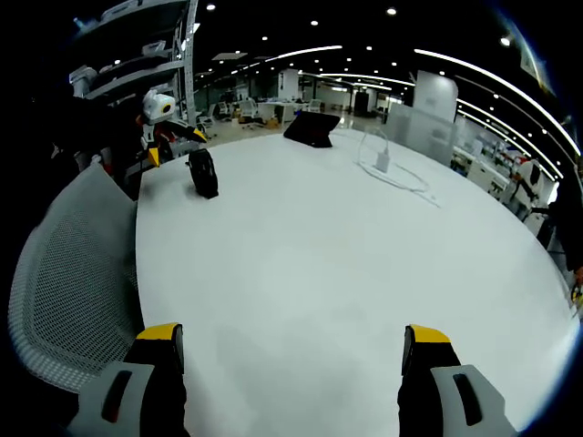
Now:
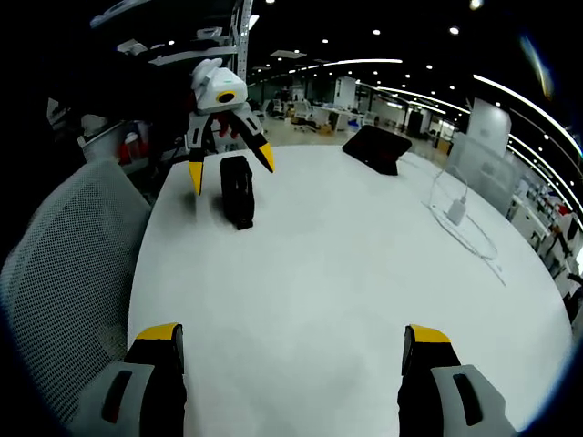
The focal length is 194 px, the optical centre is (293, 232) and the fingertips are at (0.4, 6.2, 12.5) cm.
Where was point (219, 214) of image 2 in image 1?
[192, 194]
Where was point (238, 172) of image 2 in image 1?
[203, 159]
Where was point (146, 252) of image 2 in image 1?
[141, 247]
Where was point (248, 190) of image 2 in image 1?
[212, 172]
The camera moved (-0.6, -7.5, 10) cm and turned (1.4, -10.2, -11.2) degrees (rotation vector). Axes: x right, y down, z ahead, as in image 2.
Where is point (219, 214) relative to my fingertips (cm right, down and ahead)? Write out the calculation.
Match in image 1: (192, 194)
Lens distortion: too large to triangulate
Estimated depth: about 29.3 cm
Right of the camera: about -11.8 cm
Down from the camera: about -2.9 cm
Offset = (right, down, depth) - fingertips = (-11.8, -2.9, 29.3) - (0.4, 6.2, 12.5) = (-12.2, -9.1, 16.8) cm
Between the fingers? no
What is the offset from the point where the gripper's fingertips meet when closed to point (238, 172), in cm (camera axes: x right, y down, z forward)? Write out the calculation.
Match in image 1: (203, 159)
Lens distortion: too large to triangulate
Estimated depth: about 26.1 cm
Right of the camera: about -7.9 cm
Down from the camera: about -8.7 cm
Offset = (right, down, depth) - fingertips = (-7.9, -8.7, 26.1) - (0.4, 6.2, 12.5) = (-8.3, -14.9, 13.6) cm
Between the fingers? no
